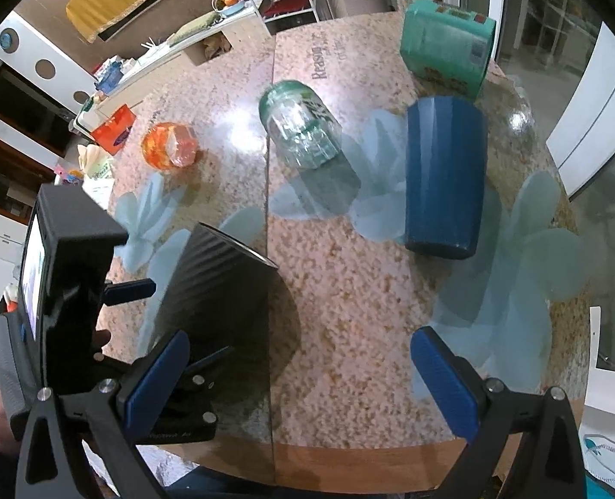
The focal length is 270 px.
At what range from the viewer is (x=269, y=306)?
228 millimetres

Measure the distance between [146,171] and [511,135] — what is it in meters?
0.485

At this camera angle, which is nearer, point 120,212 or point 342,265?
point 342,265

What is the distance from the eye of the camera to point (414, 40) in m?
0.184

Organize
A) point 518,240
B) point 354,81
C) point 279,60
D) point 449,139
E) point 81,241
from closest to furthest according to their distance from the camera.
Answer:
1. point 81,241
2. point 449,139
3. point 518,240
4. point 354,81
5. point 279,60

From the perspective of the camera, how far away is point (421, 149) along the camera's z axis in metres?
0.169

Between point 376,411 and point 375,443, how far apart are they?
0.103 ft

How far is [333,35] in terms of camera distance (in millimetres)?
306

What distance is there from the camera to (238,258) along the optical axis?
17.1cm

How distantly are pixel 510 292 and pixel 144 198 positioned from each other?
1.464 ft

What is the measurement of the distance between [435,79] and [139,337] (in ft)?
1.520

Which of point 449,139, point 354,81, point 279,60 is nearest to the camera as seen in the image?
point 449,139

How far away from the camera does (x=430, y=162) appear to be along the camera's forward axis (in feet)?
0.534

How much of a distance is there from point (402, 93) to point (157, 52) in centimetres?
195.8

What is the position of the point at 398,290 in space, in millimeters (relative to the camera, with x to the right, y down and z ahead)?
(73, 33, 201)

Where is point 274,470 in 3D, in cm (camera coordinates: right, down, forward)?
(-3.0, 21.0, 18.5)

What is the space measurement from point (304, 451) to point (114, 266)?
1.130ft

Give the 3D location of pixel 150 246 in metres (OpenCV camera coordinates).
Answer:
(-0.200, -0.004, 0.294)

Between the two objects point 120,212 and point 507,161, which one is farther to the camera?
point 120,212

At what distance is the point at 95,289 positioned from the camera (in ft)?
0.242

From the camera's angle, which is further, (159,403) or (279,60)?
(279,60)

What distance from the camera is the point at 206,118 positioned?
0.326m

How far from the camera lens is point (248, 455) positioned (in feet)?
0.640
